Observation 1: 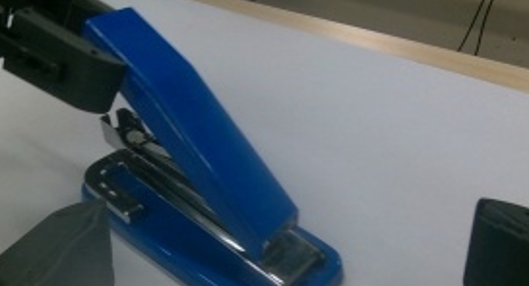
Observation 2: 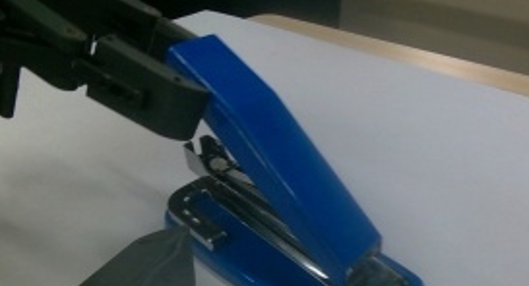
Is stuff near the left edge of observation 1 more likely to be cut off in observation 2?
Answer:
no
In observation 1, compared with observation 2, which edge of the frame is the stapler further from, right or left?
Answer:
right
